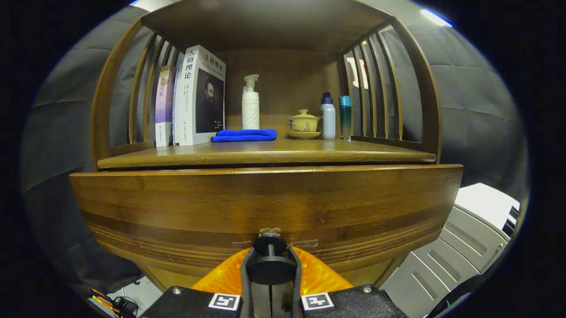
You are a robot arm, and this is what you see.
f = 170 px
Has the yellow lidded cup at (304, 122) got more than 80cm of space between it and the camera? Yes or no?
no
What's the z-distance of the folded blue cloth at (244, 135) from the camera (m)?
Roughly 0.375m from the viewpoint.
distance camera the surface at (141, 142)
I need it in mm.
Maybe 277mm.
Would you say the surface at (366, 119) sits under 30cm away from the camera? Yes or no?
no
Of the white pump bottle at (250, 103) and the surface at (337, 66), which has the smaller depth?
Closer: the white pump bottle at (250, 103)
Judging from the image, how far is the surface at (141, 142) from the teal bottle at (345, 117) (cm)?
They're about 50.4cm apart.
